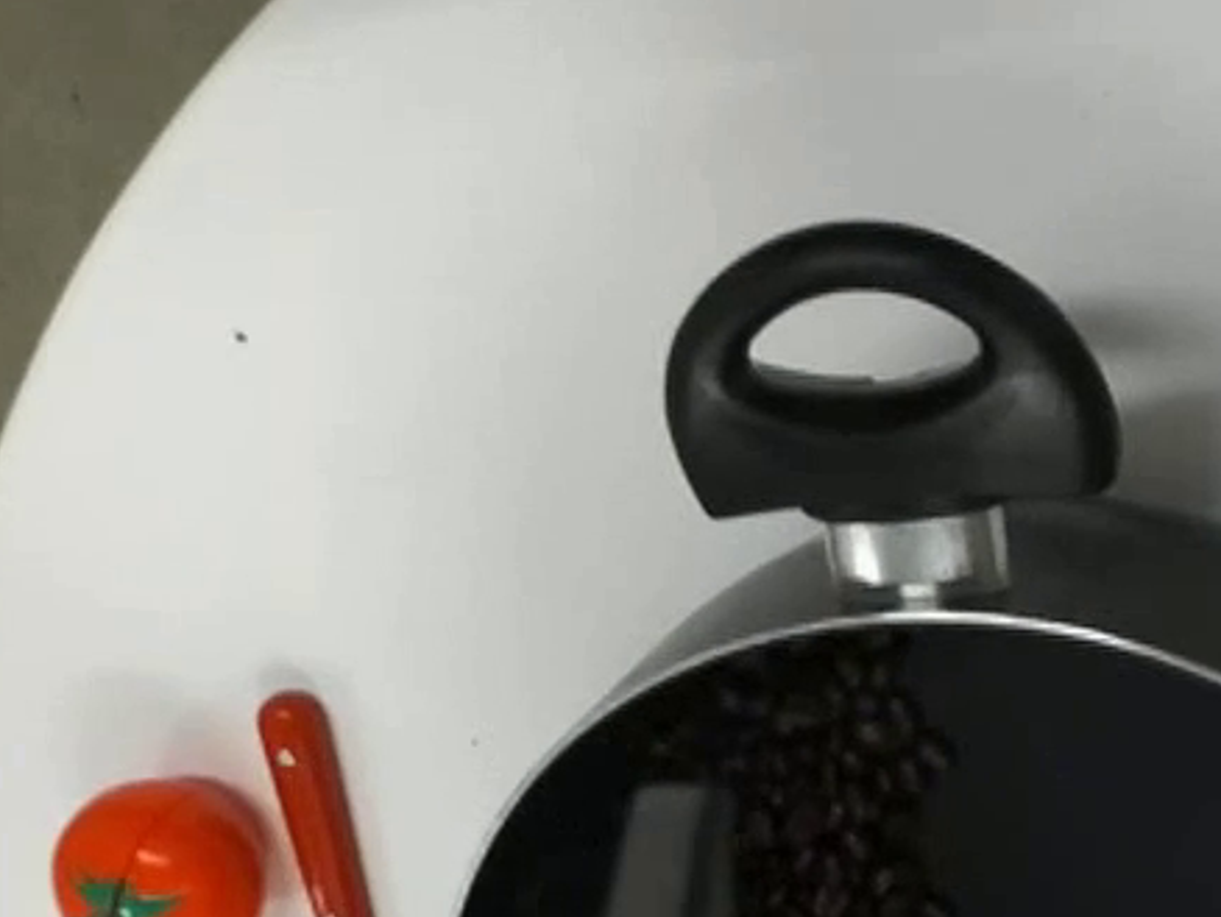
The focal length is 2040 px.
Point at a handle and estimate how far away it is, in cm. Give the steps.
Position in the image: (963, 441)
Edges: (667, 373), (1102, 373)
Size in the image = 1102 - 667 = 435 px
Real size ≈ 8.0 cm
Distance = focal length * real size / size in the image = 2040 * 8.0 / 435 = 37.5 cm
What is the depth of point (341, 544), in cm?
54.8
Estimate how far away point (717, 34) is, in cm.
46.8
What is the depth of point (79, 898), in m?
0.57
